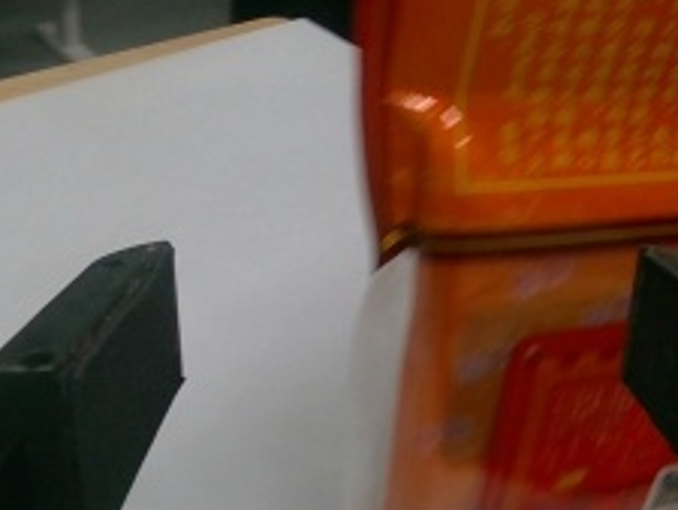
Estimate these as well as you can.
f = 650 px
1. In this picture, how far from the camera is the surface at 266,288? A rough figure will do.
~13 in
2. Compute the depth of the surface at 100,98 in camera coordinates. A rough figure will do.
~17 in
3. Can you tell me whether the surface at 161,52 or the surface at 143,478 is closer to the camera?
The surface at 143,478
